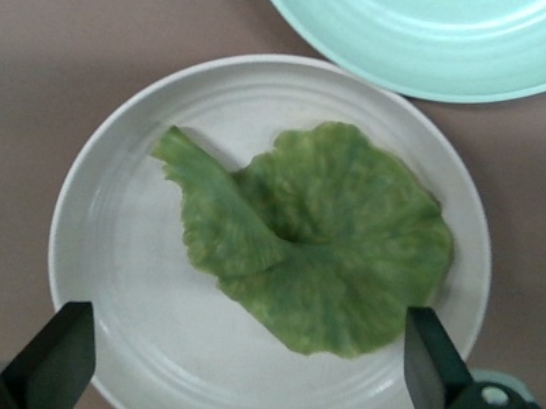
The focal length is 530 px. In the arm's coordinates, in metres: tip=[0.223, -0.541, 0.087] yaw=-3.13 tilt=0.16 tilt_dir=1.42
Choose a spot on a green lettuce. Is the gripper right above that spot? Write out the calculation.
Green lettuce: at (324, 235)
Going straight down, the gripper lands at: (264, 237)
Error right in the image ≈ 0.026 m
Error up in the image ≈ -0.004 m
Image right, in the arm's axes = (cos(yaw), sin(yaw)) = (cos(-3.13), sin(-3.13)) = (-1.000, -0.012)
Image up, in the arm's axes = (-sin(yaw), cos(yaw)) = (0.012, -1.000)
Move = error right × image right + error up × image up = 0.026 × (-1.000, -0.012) + (-0.004) × (0.012, -1.000) = (-0.026, 0.004) m
Goal = tip + move = (0.223, -0.541) + (-0.026, 0.004) = (0.197, -0.537) m
Length of the move = √((-0.026)² + 0.004²) = 0.026 m
Lined up (within 0.02 m)? 0.026 ≥ 0.02, so no
